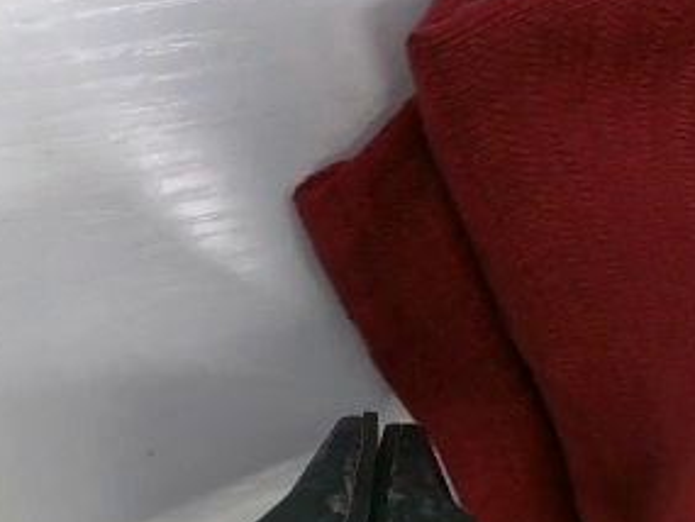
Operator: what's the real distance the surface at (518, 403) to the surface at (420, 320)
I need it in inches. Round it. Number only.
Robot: 1
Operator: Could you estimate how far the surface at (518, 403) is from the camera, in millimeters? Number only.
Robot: 160
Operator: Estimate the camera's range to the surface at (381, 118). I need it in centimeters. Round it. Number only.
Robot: 14
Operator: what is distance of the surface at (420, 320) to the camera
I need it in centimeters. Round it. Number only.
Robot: 15
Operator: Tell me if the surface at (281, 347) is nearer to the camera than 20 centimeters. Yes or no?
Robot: Yes.
